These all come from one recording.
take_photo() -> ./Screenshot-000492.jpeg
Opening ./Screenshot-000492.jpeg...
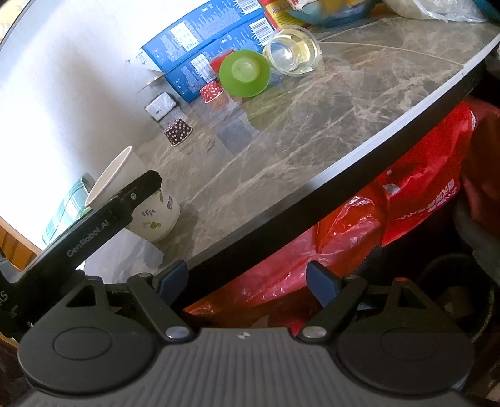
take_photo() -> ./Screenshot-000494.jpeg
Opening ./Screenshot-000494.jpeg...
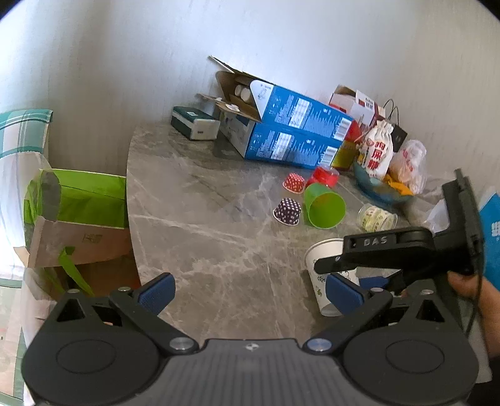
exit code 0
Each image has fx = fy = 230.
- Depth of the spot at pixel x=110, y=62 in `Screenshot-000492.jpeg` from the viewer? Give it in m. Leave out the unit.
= 0.597
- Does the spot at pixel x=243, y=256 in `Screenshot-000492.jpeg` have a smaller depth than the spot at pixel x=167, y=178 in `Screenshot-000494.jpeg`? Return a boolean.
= True
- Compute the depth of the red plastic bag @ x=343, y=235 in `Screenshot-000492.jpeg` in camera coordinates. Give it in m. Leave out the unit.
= 0.328
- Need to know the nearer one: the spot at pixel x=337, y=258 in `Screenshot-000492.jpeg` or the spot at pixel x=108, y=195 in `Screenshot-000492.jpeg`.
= spot at pixel x=108, y=195 in `Screenshot-000492.jpeg`
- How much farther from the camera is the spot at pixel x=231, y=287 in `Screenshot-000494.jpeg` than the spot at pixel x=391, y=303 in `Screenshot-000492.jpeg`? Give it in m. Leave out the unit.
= 0.194
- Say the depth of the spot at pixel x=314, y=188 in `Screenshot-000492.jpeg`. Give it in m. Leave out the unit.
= 0.153
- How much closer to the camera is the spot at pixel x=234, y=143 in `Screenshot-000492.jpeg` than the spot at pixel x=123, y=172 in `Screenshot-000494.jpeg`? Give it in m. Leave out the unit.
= 0.437
